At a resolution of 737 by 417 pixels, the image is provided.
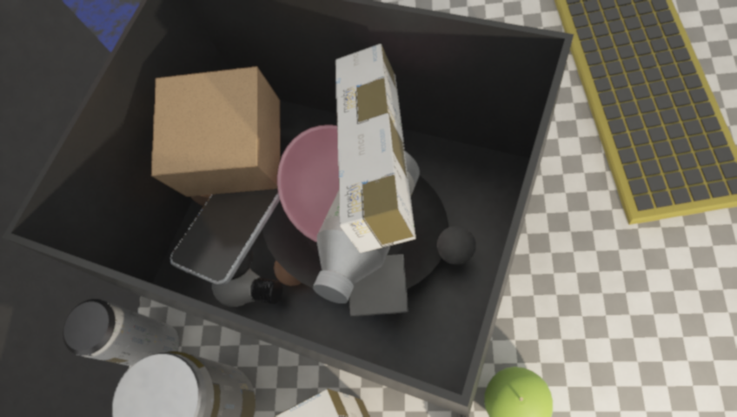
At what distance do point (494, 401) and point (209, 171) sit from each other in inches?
13.32

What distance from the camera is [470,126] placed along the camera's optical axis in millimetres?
630

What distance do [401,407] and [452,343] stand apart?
0.272 ft

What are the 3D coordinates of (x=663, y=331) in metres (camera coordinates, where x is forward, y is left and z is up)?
(0.561, -0.295, -0.123)

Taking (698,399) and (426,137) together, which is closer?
(698,399)

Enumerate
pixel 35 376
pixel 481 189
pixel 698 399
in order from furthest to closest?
pixel 35 376, pixel 481 189, pixel 698 399

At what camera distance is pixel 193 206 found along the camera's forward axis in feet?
2.30

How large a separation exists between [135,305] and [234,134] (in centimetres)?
78.0

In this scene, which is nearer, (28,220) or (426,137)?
(28,220)

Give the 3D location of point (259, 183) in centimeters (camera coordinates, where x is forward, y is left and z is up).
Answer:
(56.3, 11.0, 2.5)

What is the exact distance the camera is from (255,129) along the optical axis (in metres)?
0.52

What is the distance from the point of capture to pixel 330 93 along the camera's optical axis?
67.3cm

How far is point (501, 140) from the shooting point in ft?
2.08

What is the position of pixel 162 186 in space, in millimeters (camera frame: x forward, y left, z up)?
(641, 236, 25)

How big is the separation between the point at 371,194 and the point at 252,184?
0.642ft

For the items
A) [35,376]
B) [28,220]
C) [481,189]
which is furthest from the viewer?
[35,376]

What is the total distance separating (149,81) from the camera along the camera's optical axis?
1.892ft

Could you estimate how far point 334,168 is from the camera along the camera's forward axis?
61.1 centimetres

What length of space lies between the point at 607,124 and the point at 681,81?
0.323ft

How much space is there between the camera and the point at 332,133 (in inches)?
23.40

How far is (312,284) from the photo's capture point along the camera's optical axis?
1.818 ft

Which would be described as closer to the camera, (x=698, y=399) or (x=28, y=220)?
(x=28, y=220)

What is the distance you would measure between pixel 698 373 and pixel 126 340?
553 mm
